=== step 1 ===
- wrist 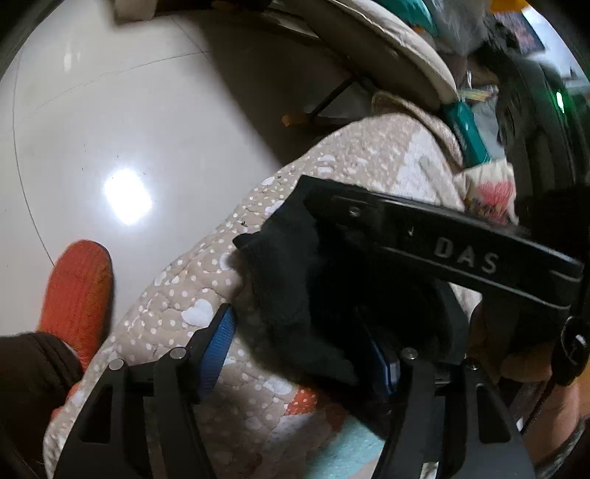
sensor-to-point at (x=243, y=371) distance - 0.102 m
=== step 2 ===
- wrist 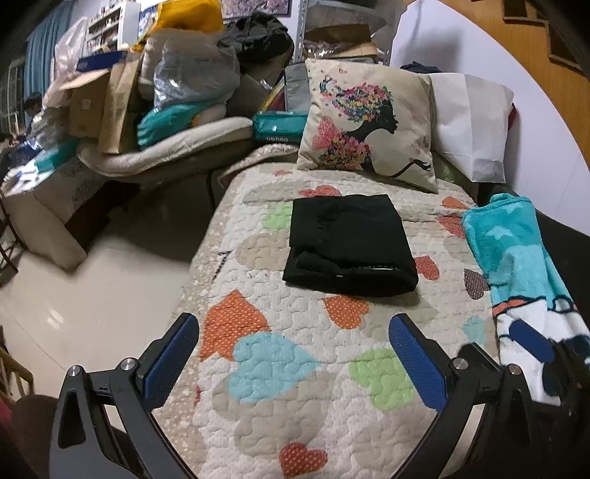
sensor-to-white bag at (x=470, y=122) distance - 0.418 m
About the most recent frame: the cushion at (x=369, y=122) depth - 0.469 m
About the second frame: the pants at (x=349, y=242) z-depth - 0.297 m
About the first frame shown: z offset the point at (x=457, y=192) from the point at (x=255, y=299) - 0.249 m
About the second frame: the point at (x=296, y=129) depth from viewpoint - 0.578 m
